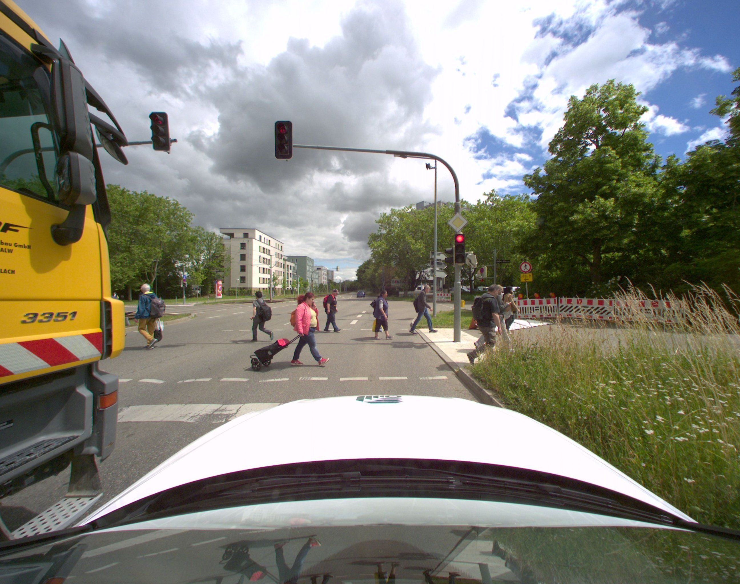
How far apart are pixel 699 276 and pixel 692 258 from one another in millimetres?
946

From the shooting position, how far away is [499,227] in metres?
31.4

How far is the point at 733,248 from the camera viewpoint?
35.3 ft

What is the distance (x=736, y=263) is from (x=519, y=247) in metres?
7.92

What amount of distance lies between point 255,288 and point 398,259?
4286 cm

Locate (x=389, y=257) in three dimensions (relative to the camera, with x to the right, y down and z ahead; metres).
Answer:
(2.46, -5.52, 46.81)

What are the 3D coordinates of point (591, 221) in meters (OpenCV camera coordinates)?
(9.52, -3.00, 12.15)

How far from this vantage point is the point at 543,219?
15.9m

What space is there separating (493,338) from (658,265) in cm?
1710

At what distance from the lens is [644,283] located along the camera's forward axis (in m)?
13.5

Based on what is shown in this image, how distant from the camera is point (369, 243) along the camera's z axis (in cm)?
4471

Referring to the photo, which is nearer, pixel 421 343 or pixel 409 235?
pixel 421 343

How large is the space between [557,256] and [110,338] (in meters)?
21.0

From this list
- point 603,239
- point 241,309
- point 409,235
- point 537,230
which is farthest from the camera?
point 409,235

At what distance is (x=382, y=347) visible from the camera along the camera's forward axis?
759 cm

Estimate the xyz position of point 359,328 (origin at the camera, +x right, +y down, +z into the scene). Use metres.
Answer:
(-0.63, 1.54, 11.31)

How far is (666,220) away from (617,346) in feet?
42.5

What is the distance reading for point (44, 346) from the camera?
1438 mm

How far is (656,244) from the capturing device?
1218 centimetres

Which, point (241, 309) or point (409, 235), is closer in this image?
point (241, 309)

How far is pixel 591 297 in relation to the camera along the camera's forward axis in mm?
15489

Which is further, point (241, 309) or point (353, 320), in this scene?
point (241, 309)

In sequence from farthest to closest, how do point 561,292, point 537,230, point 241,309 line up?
point 241,309
point 561,292
point 537,230
